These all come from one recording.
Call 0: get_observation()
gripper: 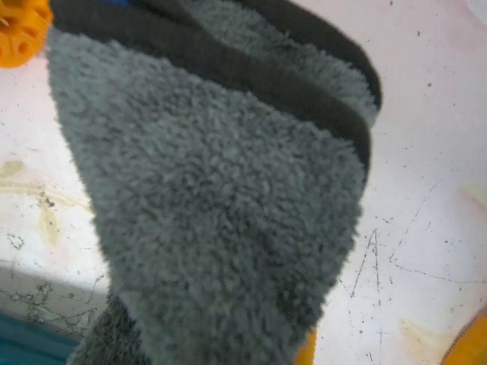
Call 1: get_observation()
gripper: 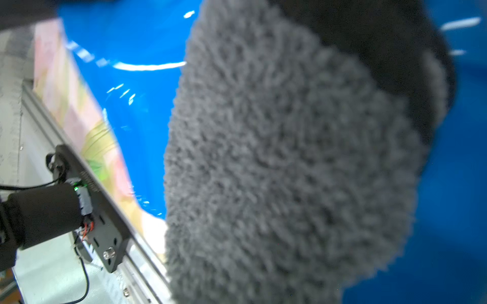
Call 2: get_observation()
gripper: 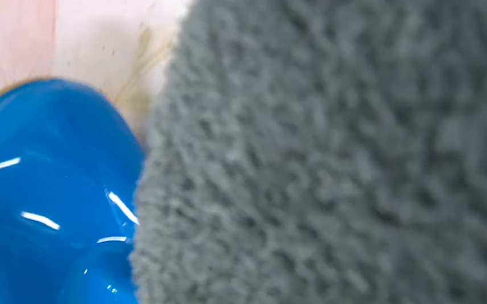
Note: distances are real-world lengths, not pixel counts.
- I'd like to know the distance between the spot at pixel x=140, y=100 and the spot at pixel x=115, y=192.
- approximately 6.1 centimetres
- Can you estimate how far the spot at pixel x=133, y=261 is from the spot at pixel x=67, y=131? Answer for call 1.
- approximately 21.4 centimetres
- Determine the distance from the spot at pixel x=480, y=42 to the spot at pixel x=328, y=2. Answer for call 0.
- approximately 13.2 centimetres
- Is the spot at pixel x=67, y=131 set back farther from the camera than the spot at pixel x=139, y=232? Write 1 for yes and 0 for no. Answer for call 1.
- 1
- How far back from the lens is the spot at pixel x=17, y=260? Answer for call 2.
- approximately 18.8 centimetres
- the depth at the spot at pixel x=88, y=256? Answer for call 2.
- approximately 19.1 centimetres
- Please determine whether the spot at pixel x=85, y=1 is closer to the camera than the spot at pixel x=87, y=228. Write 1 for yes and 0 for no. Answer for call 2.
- 0
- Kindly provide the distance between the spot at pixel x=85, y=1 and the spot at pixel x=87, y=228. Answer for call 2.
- approximately 14.5 centimetres
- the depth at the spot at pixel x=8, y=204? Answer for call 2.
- approximately 18.6 centimetres
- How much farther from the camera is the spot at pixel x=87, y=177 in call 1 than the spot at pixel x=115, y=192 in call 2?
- 4.5 centimetres
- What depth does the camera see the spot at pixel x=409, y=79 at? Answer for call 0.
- approximately 22.9 centimetres
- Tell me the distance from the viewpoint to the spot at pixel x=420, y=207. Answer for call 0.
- approximately 23.8 centimetres
